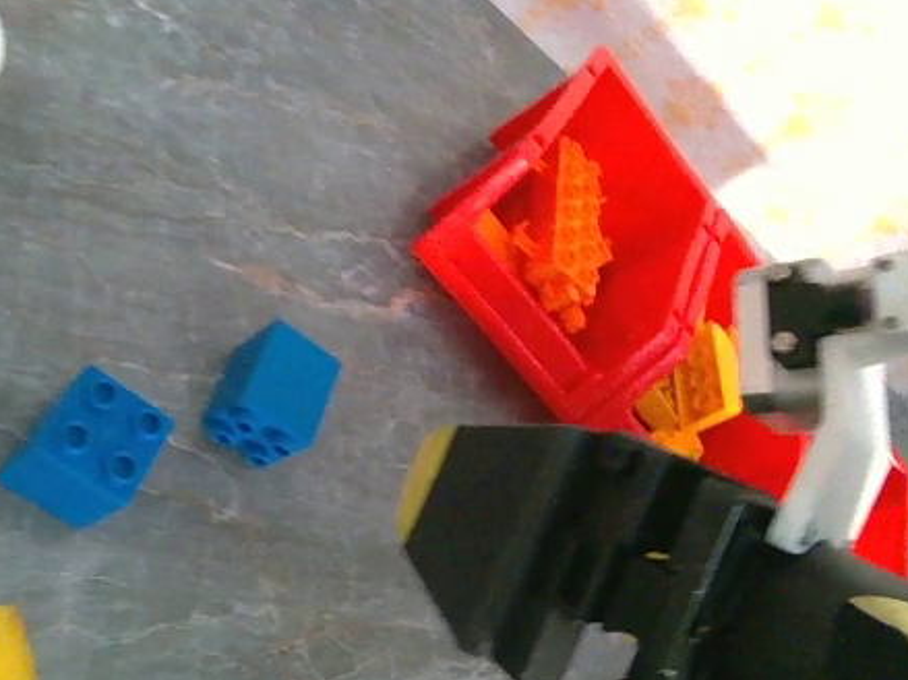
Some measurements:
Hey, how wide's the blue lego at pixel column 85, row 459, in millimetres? 33 millimetres
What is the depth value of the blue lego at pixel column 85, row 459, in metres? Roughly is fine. 0.23 metres
